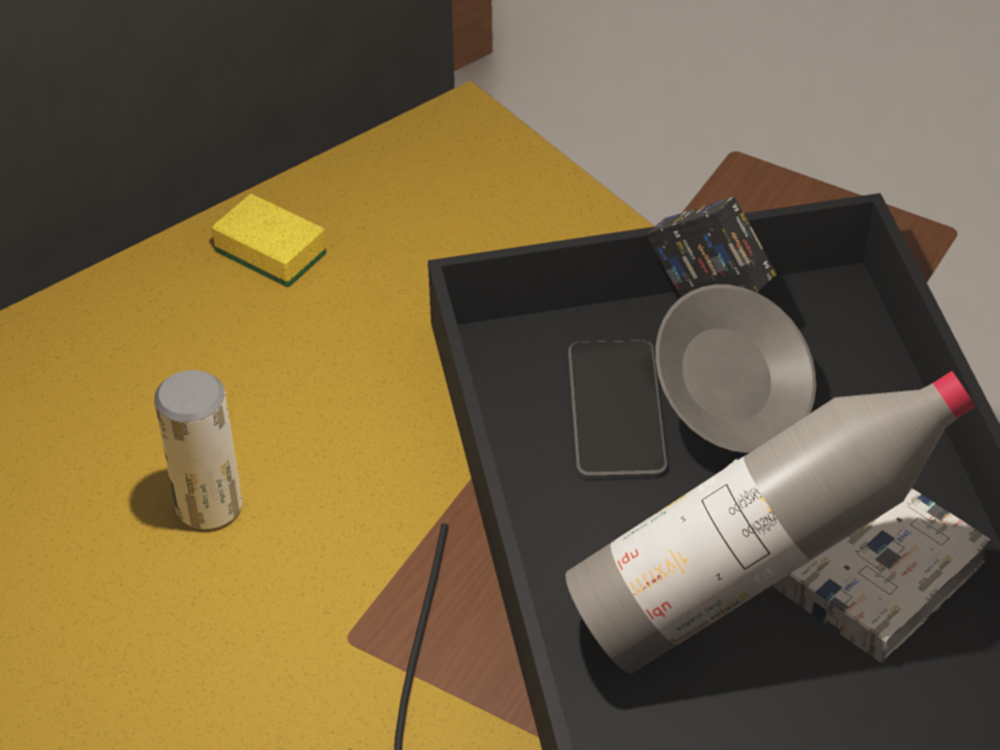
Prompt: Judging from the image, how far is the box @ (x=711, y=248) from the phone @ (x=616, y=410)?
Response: 0.5 feet

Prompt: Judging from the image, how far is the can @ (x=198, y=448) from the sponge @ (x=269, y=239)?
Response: 1.0 feet

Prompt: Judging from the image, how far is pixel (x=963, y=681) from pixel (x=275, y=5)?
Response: 2.8 feet

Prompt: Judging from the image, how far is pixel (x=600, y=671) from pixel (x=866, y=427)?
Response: 0.9 feet

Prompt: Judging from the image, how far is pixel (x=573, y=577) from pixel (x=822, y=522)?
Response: 0.6 feet

